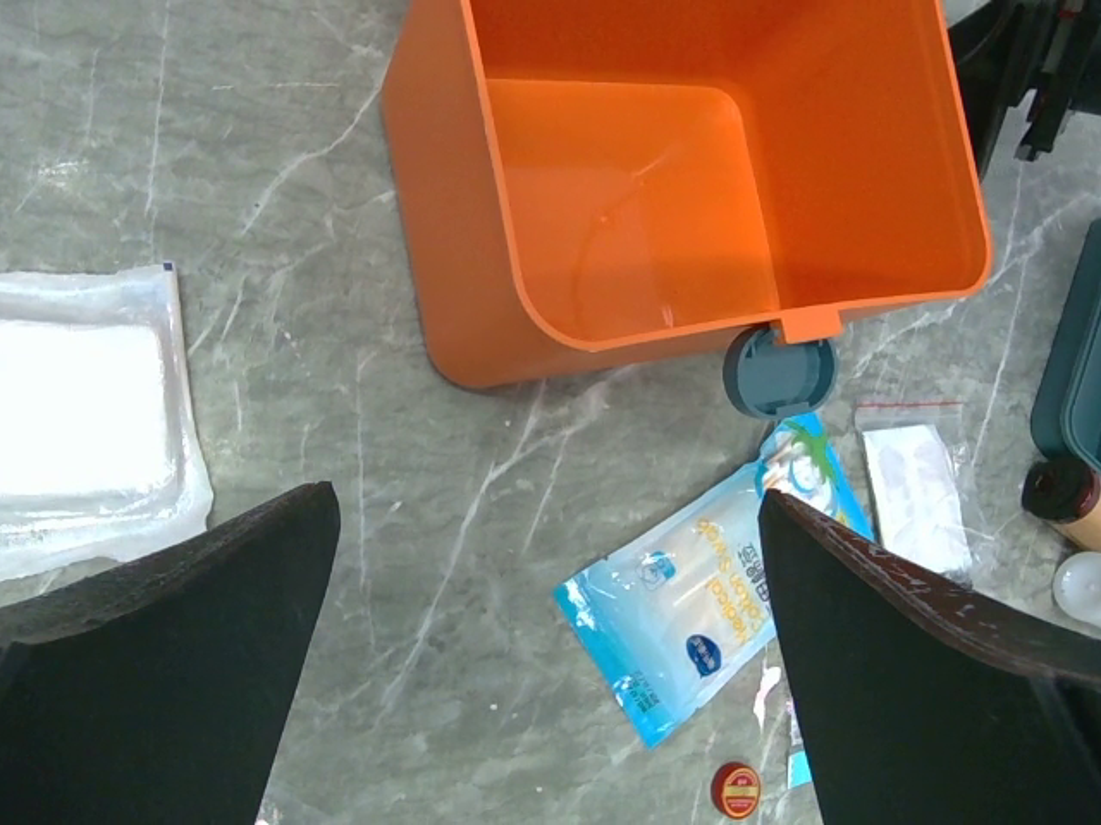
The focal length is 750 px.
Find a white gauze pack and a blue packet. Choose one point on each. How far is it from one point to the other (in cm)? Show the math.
White gauze pack: at (43, 456), depth ~ 25.1 cm
Blue packet: at (666, 602), depth ~ 35.4 cm
Gap in the image plane ~ 23.7 cm
Depth gap = 35.4 - 25.1 = 10.3 cm
Total distance = sqrt(gap in the image plane**2 + depth gap**2) = sqrt(23.7**2 + 10.3**2) = 25.8 cm
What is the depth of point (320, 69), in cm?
32.0
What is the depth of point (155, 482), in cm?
26.7
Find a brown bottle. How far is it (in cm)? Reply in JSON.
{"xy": [1072, 497], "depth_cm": 46.5}
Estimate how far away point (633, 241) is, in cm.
37.9
